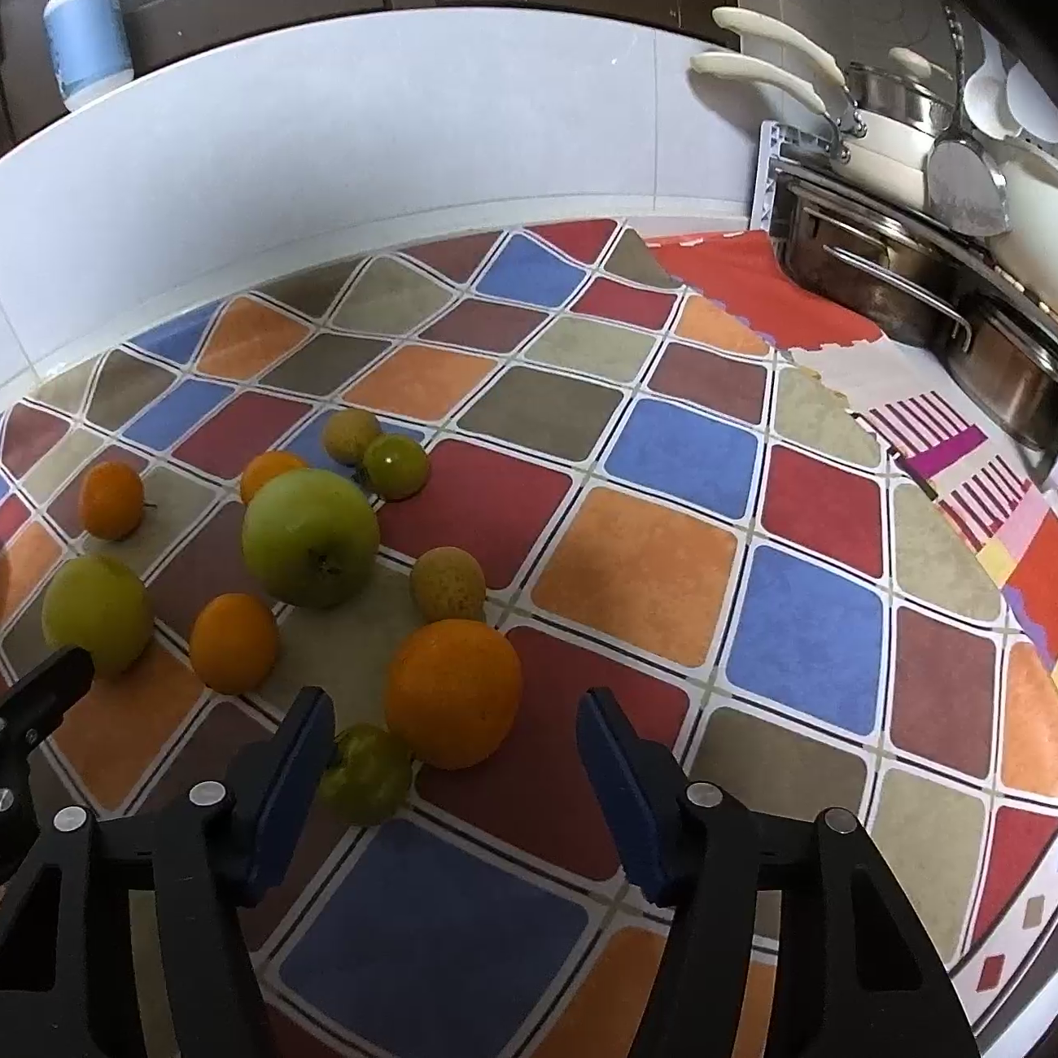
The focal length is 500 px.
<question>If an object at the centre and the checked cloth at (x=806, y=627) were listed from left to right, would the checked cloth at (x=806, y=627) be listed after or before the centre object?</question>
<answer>after</answer>
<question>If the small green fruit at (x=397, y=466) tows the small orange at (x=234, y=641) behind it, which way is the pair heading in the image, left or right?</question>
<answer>right</answer>
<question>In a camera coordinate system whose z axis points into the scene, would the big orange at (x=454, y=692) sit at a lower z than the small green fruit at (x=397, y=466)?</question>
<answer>yes</answer>
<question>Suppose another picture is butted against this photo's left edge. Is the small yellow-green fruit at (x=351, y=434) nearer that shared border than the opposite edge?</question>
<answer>yes</answer>
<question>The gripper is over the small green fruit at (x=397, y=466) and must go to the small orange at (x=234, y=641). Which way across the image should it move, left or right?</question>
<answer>left</answer>
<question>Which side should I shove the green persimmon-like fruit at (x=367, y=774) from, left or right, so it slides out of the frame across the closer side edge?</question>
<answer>right</answer>
